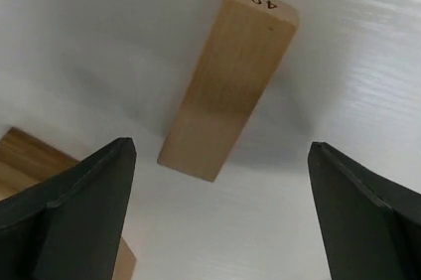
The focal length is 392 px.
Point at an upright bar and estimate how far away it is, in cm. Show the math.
Location: (230, 80)
Opposite edges: (193, 71), (259, 99)
Apparent size = sqrt((259 - 193)**2 + (99 - 71)**2) = 72 px
True size ~ 2.5 cm
Distance from the camera = focal length * true size / apparent size = 392 * 2.5 / 72 = 13.6 cm
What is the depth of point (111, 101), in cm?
15.4
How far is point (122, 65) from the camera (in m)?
0.144
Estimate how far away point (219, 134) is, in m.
0.147
